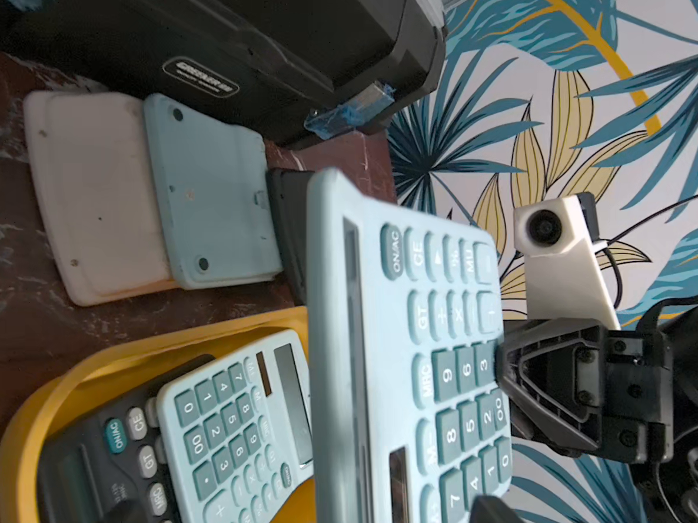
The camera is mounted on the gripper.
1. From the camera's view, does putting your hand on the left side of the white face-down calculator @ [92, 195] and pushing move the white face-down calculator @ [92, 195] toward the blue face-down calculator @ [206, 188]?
Yes
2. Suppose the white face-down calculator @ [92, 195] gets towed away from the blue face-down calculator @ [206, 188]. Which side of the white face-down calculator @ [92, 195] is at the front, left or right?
Left
